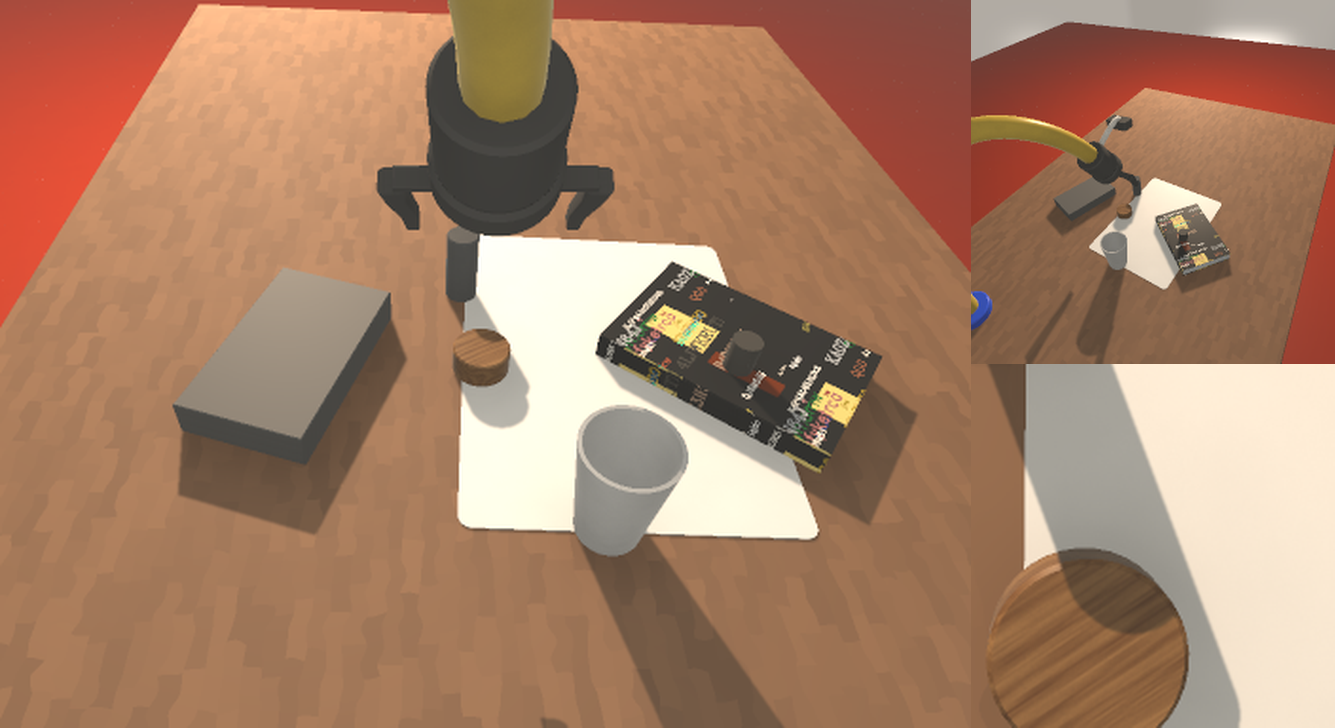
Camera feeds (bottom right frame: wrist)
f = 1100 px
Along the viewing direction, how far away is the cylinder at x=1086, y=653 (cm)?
25.1
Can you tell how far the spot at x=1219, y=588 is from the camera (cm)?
27.7
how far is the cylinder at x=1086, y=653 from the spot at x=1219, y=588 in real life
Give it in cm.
4.3
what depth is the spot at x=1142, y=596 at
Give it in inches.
9.9
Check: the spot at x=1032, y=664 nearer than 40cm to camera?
Yep.
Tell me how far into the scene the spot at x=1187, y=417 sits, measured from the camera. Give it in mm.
271
